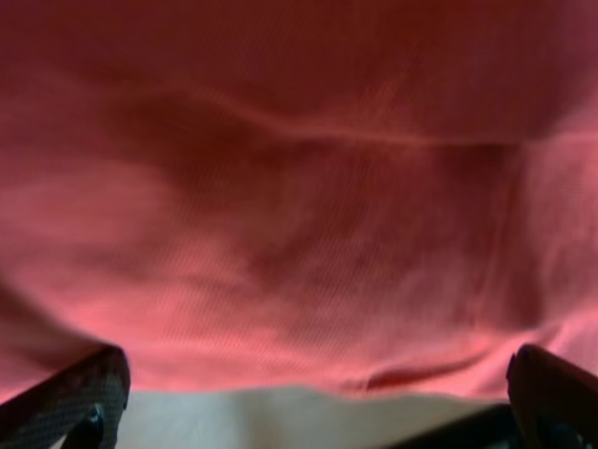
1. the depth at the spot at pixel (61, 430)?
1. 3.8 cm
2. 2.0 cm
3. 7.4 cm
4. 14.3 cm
3
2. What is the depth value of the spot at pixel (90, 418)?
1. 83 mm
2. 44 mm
1
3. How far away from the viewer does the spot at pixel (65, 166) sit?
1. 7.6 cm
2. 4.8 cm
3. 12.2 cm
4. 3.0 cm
1
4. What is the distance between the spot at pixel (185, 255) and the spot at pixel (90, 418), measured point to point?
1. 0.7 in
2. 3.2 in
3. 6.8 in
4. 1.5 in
4
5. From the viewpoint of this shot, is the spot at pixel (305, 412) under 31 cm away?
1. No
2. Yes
2
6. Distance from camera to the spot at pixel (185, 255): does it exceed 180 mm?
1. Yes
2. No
2
